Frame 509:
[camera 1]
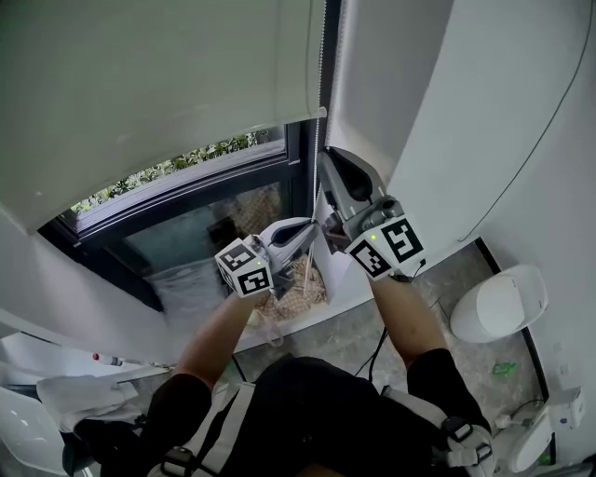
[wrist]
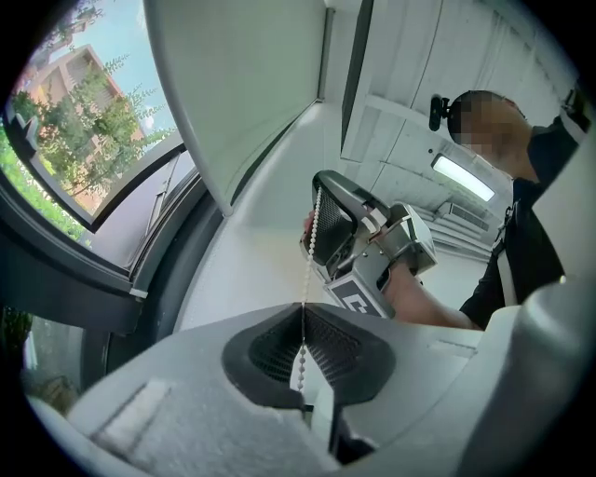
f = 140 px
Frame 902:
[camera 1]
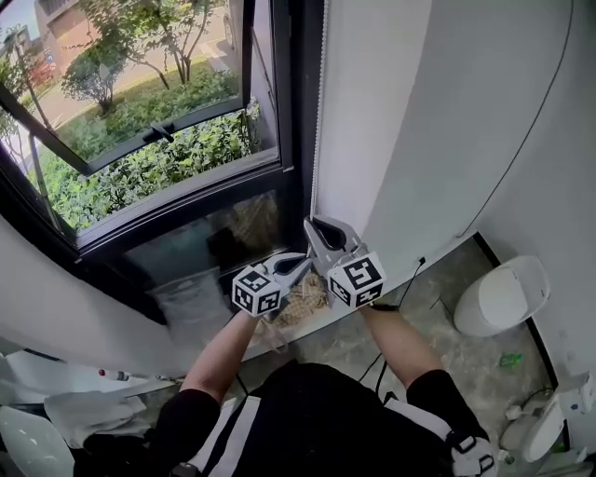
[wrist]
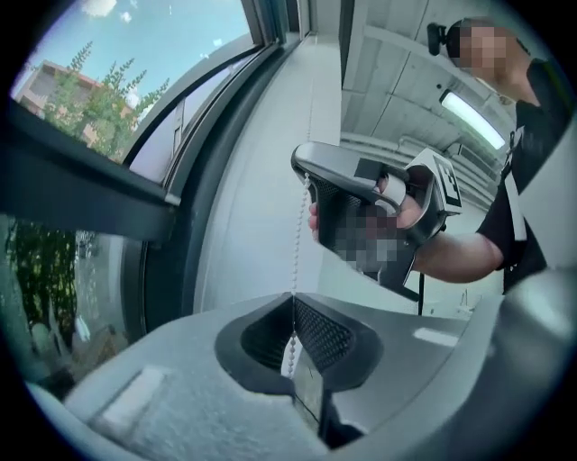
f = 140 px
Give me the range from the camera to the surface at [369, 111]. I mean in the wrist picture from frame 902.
121.4 centimetres
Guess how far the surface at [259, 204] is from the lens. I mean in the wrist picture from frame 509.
30.0 centimetres
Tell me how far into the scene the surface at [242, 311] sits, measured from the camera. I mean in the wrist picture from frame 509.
19.4 centimetres
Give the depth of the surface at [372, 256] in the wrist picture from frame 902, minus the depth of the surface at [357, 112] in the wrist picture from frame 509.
-82.1 centimetres
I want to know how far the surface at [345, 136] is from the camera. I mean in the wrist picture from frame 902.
140.3 centimetres
